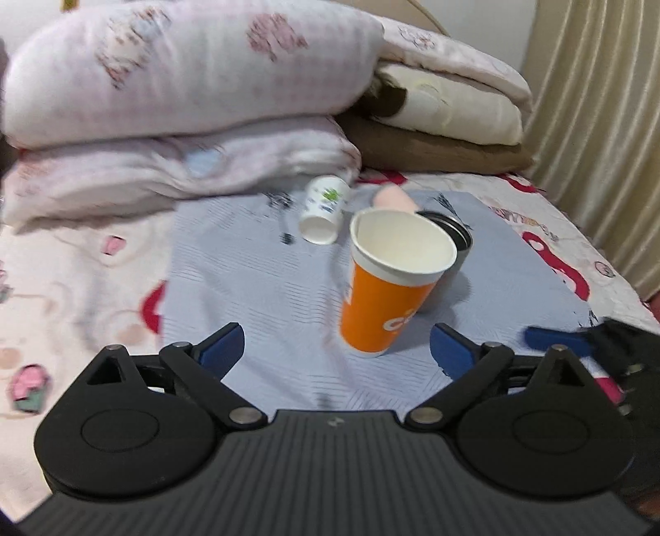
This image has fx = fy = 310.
1. Quick one: depth of the small white cup @ [319, 226] in centimetres?
39.8 centimetres
2. Can you tell whether the small white cup @ [319, 226] is broader than 2 centimetres?
yes
3. The small white cup @ [319, 226] — real length in centimetres?
10.1 centimetres
4. Please estimate how far the bedsheet @ [81, 287] lies from the blue-grey cloth @ [243, 265]. (Unit: centimetres)
21.4 centimetres
